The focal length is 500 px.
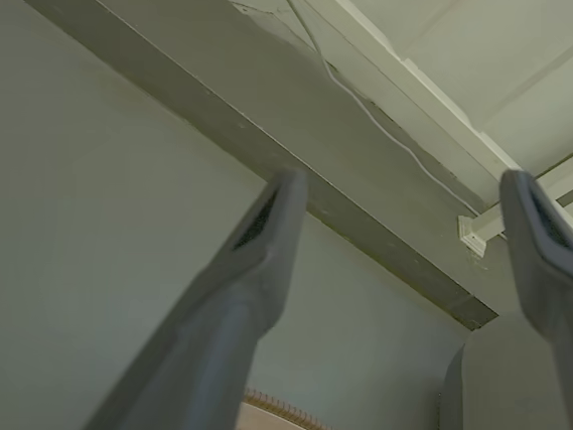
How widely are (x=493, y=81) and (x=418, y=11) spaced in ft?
0.748

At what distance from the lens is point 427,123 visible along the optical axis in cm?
106.7

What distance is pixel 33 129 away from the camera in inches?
24.74

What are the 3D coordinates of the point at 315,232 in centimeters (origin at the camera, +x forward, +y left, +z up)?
(83.1, -4.9, -2.7)

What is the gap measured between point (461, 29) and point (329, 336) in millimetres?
654

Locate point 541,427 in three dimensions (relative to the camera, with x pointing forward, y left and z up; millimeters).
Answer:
(544, -290, -247)

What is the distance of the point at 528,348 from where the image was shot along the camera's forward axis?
62.2cm

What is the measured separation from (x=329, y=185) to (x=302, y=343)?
0.248m

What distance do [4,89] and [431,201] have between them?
2.396ft

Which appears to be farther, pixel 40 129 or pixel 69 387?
pixel 40 129

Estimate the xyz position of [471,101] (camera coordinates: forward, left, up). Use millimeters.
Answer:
(1019, -406, 251)

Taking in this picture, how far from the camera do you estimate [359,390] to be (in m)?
0.724

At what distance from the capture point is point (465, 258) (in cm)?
95.0

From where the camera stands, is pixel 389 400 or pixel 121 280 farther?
pixel 389 400

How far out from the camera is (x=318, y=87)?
93.8cm

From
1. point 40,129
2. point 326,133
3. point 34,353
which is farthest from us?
point 326,133

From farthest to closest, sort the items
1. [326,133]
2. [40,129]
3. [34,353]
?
[326,133], [40,129], [34,353]

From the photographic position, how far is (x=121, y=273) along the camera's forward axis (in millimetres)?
608

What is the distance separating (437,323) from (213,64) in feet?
1.975

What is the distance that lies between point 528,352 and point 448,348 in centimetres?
28.0

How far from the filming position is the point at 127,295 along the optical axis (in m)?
0.599

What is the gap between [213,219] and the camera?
0.723m

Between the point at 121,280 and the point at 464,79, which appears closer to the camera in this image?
the point at 121,280
